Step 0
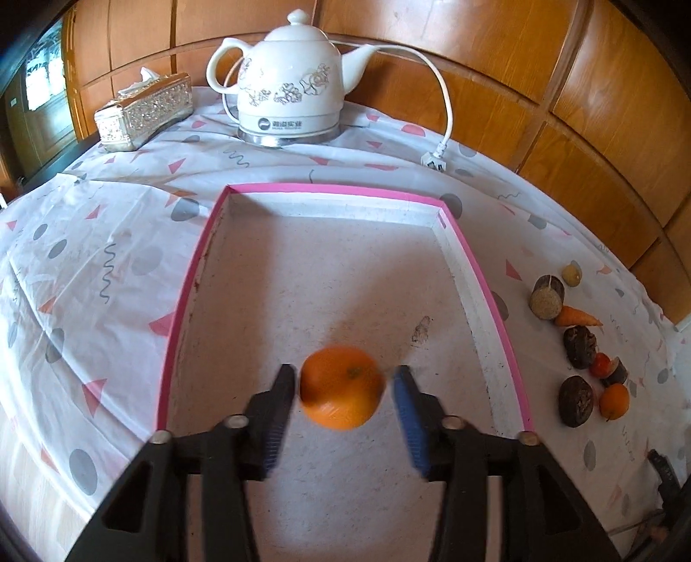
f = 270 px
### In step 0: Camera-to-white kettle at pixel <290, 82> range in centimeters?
21.3 centimeters

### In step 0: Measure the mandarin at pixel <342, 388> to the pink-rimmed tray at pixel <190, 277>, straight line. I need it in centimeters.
9.9 centimeters

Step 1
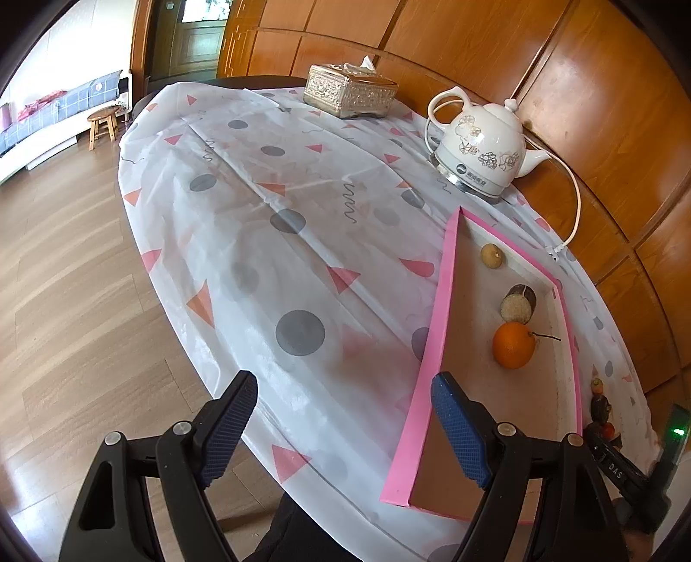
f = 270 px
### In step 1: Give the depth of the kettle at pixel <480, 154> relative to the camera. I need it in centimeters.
31.8 centimeters

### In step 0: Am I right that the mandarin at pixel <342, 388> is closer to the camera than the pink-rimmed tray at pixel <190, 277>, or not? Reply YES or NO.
YES

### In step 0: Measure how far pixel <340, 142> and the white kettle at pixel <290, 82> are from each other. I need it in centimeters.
10.7 centimeters

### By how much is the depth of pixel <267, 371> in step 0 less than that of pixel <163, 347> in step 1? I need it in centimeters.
42.0 centimeters

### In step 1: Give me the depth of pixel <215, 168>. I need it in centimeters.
21.7 centimeters

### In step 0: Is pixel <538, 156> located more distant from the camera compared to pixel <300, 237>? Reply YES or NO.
YES

